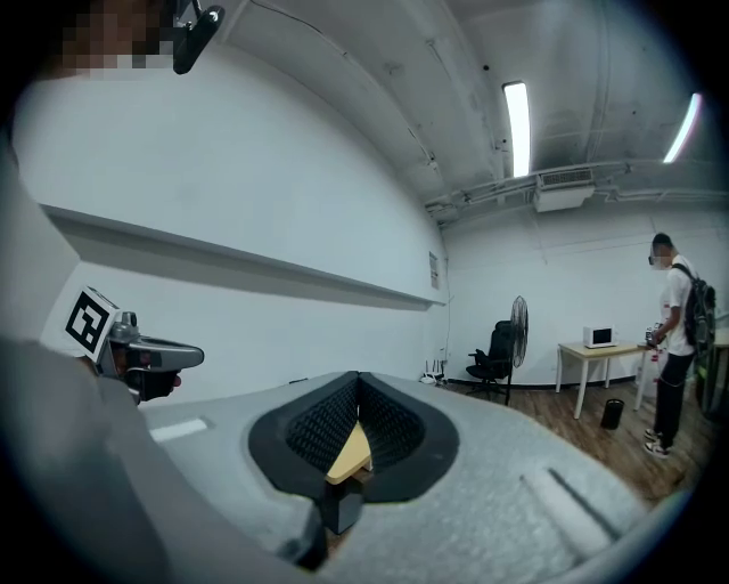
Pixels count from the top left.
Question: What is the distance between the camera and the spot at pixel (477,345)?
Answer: 2.51 metres.

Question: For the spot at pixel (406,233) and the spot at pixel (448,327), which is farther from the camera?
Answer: The spot at pixel (448,327).

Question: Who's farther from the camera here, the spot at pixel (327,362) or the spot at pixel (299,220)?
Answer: The spot at pixel (327,362).

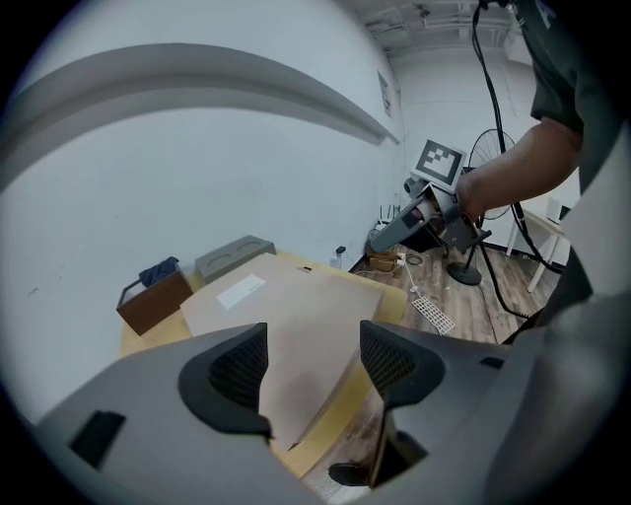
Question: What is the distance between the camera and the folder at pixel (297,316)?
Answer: 0.22 metres.

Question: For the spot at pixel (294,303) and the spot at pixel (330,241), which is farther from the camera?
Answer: The spot at pixel (330,241).

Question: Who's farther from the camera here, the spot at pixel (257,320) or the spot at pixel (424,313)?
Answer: The spot at pixel (424,313).

